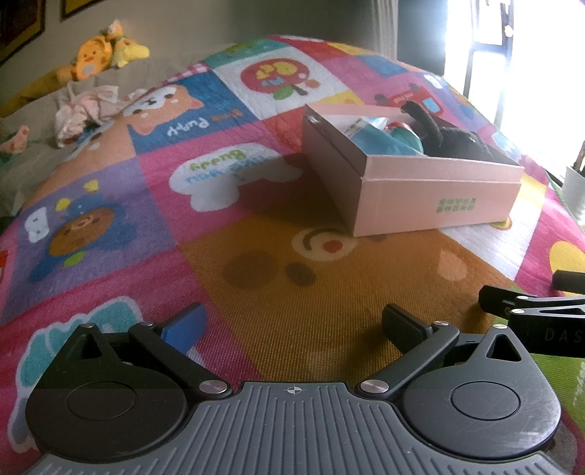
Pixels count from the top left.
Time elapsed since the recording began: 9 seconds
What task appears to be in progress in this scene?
The gripper appears to be approaching a container of assorted items, possibly to pick something up or put something away.
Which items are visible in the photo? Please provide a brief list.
Patterned cloth, open box with items, black gripper, plush toy
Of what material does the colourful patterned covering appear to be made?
It appears to be made of woven fabric.
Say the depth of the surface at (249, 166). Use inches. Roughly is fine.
Around 13 inches.
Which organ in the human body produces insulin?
The pancreas
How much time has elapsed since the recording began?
Nine seconds have elapsed since the recording began.
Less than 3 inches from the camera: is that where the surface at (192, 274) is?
No.
